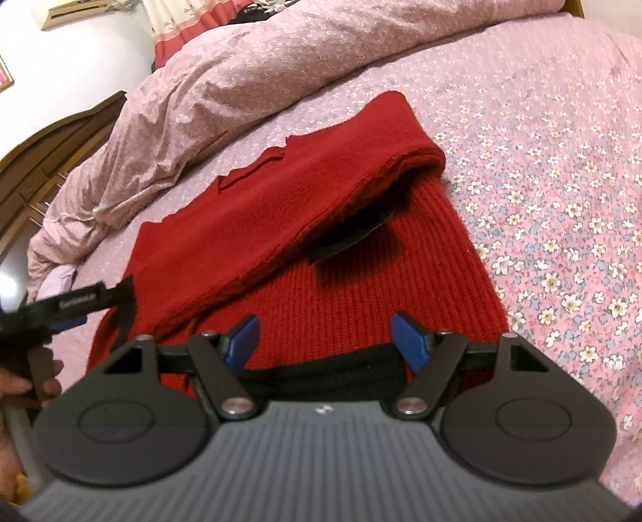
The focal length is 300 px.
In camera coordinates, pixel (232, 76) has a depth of 50.1 cm.
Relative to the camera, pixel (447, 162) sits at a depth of 22.4 cm.
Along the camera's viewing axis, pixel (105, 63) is 151.8 cm out.
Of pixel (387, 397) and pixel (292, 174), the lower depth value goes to pixel (387, 397).
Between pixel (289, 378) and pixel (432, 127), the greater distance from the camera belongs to pixel (432, 127).
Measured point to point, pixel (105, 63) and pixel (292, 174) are 252.4 cm apart.
